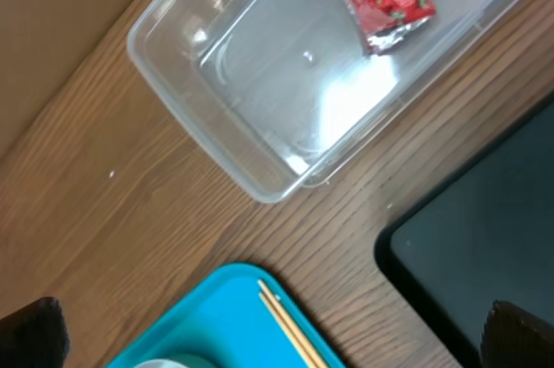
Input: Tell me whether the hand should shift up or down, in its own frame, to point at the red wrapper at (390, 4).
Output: up
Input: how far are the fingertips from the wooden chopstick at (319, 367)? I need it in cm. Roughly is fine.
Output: 35
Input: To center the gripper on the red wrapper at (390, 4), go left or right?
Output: right
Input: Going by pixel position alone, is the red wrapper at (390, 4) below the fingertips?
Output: no
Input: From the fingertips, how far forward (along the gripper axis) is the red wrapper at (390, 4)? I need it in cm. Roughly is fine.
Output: 31
